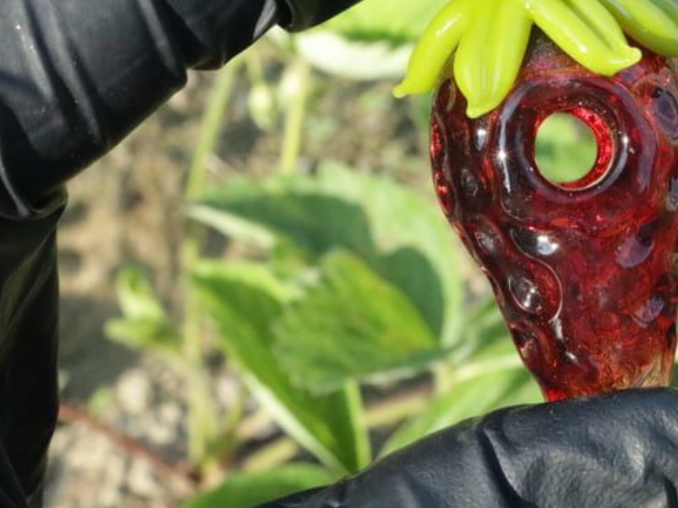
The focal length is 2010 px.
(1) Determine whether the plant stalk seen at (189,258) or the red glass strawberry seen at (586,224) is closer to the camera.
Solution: the red glass strawberry
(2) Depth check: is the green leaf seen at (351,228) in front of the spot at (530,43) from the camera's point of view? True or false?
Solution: false
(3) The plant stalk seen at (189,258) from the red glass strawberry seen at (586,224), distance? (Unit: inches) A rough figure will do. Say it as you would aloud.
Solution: six inches
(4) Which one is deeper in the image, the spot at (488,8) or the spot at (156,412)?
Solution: the spot at (156,412)
